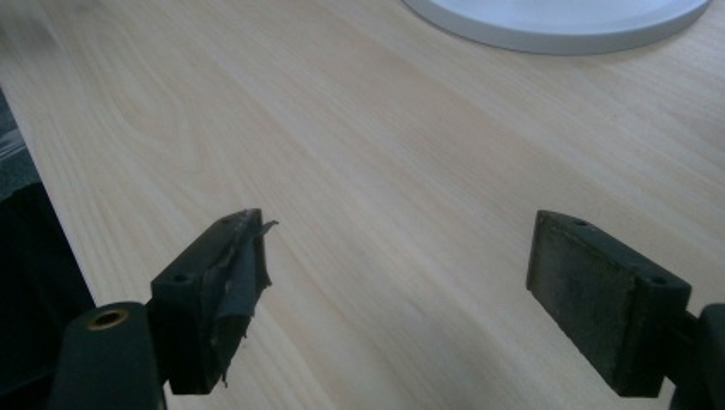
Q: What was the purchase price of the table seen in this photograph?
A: The purchase price of the table cannot be determined from the photograph.
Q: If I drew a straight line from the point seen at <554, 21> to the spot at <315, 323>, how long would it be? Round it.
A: 8 in
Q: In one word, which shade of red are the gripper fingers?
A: Black.
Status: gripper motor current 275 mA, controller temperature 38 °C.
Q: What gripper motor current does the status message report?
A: The reported gripper motor current is 275 mA.
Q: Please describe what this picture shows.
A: The picture shows two dark gripper fingers, one of them with a torn surface, above a light wood-grain tabletop on which part of a pale, rounded object is visible at the top.
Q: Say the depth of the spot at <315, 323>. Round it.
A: 6 in
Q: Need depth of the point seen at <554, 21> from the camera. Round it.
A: 8 in
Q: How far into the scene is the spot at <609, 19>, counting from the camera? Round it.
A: 8 in
